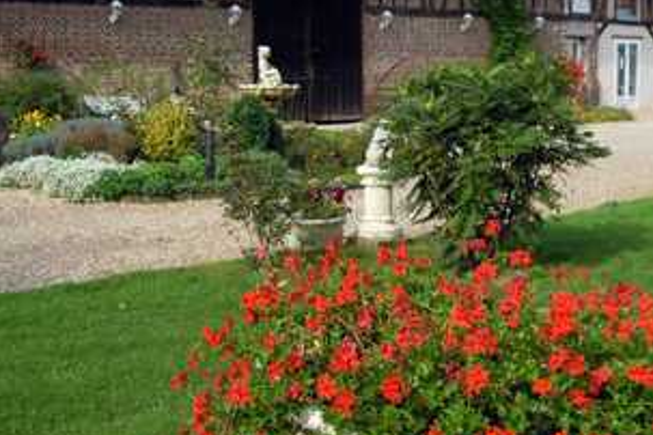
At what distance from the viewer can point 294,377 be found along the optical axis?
358 centimetres

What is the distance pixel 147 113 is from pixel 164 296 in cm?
714

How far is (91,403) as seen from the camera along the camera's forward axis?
580 cm

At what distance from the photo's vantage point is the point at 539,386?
3204mm

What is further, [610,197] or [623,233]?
[610,197]

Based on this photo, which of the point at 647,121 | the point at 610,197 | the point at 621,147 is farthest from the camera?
the point at 647,121

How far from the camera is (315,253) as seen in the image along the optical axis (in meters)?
9.08

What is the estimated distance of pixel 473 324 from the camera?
11.3ft

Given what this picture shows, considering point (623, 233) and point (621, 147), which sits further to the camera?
point (621, 147)

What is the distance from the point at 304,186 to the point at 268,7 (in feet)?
45.5

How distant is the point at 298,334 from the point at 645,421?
107 centimetres

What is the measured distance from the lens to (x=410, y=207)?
8667 millimetres

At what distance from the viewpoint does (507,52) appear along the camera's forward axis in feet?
84.5

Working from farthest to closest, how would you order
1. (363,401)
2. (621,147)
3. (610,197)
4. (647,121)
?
1. (647,121)
2. (621,147)
3. (610,197)
4. (363,401)

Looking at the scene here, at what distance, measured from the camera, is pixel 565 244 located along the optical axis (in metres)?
9.80

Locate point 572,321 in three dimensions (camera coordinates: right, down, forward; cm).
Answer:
(70, 30, 340)

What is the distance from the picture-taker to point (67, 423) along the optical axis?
5.55 meters

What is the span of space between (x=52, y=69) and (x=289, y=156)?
6.64 m

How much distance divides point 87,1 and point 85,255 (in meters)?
11.3

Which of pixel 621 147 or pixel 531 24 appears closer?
pixel 621 147

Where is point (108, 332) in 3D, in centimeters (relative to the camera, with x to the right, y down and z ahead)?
(-128, 68, 708)

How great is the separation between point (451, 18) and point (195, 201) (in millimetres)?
13993

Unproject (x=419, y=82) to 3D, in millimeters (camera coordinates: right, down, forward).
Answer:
(678, -984, 8645)
